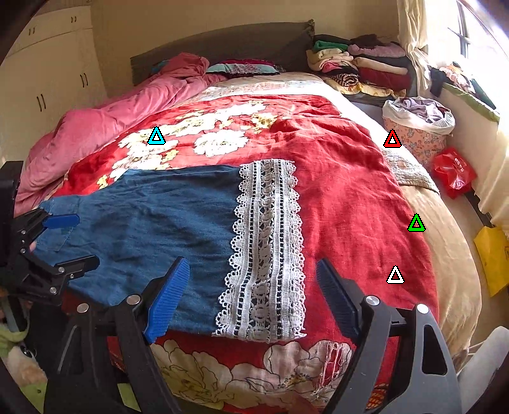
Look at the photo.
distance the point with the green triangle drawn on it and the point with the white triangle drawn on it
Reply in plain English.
Roughly 8.2 centimetres.
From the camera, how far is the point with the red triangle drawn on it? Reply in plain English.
Roughly 36.6 centimetres.
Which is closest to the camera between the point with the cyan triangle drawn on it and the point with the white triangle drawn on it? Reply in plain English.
The point with the white triangle drawn on it is closer.
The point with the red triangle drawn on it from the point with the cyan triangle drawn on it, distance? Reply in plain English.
Straight line: 59.6 centimetres.
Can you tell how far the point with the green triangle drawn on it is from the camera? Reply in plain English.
Approximately 17.4 centimetres.
